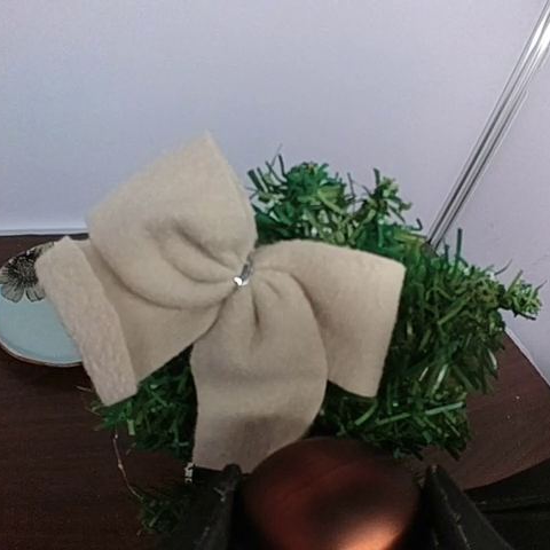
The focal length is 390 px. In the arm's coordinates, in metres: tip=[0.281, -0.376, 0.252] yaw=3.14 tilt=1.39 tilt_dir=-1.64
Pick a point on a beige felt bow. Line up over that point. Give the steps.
Beige felt bow: at (285, 317)
Where the gripper would land: (333, 487)
Gap right in the image ≈ -0.022 m
Gap up in the image ≈ 0.037 m
Image right, in the arm's axes = (cos(yaw), sin(yaw)) = (cos(3.14), sin(3.14)) = (-1.000, 0.002)
Image up, in the arm's axes = (-sin(yaw), cos(yaw)) = (-0.002, -1.000)
Move = gap right × image right + gap up × image up = -0.022 × (-1.000, 0.002) + 0.037 × (-0.002, -1.000) = (0.022, -0.037) m
Goal = tip + move = (0.281, -0.376) + (0.022, -0.037) = (0.303, -0.413) m
Distance to move = √(0.022² + (-0.037)²) = 0.043 m
Already lined up (within 0.02 m)? 0.043 ≥ 0.02, so no
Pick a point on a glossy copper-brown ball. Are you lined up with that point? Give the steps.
Glossy copper-brown ball: at (325, 493)
Where the gripper would land: (333, 487)
Gap right in the image ≈ -0.010 m
Gap up in the image ≈ -0.013 m
Image right, in the arm's axes = (cos(yaw), sin(yaw)) = (cos(3.14), sin(3.14)) = (-1.000, 0.002)
Image up, in the arm's axes = (-sin(yaw), cos(yaw)) = (-0.002, -1.000)
Move = gap right × image right + gap up × image up = -0.010 × (-1.000, 0.002) + (-0.013) × (-0.002, -1.000) = (0.010, 0.013) m
Goal = tip + move = (0.281, -0.376) + (0.010, 0.013) = (0.291, -0.363) m
Distance to move = √(0.010² + 0.013²) = 0.016 m
Lined up (within 0.02 m)? 0.016 < 0.02, so yes
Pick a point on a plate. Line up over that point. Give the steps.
Plate: at (23, 321)
Where the gripper would land: (333, 487)
Gap right in the image ≈ -0.264 m
Gap up in the image ≈ 0.193 m
Image right, in the arm's axes = (cos(yaw), sin(yaw)) = (cos(3.14), sin(3.14)) = (-1.000, 0.002)
Image up, in the arm's axes = (-sin(yaw), cos(yaw)) = (-0.002, -1.000)
Move = gap right × image right + gap up × image up = -0.264 × (-1.000, 0.002) + 0.193 × (-0.002, -1.000) = (0.264, -0.194) m
Goal = tip + move = (0.281, -0.376) + (0.264, -0.194) = (0.545, -0.570) m
Distance to move = √(0.264² + (-0.194)²) = 0.328 m
Already lined up (within 0.02 m)? 0.328 ≥ 0.02, so no
